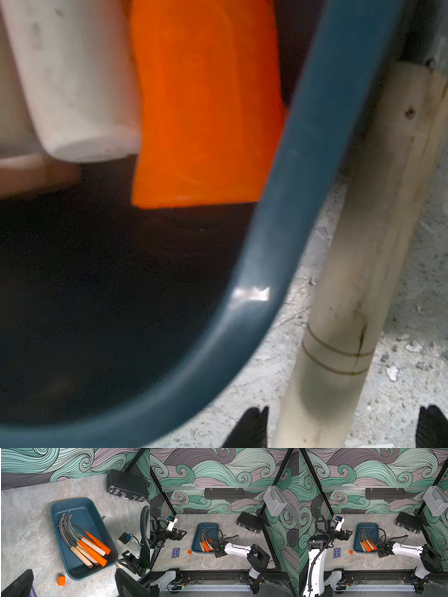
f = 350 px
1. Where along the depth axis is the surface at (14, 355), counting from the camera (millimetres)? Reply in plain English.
Around 84 mm.
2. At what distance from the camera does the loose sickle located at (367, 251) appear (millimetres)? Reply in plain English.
I'd estimate 91 mm.
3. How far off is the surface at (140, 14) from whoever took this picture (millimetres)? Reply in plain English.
Approximately 83 mm.
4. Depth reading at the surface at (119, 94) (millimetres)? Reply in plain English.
Its depth is about 85 mm.
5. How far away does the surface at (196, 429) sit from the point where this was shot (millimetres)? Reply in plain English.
It's about 153 mm away.
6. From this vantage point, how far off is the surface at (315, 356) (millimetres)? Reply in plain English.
Close to 102 mm.
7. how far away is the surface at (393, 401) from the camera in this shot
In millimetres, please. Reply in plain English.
Roughly 119 mm.
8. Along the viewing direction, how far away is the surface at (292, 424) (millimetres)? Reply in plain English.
The camera is 109 mm from the surface at (292, 424).
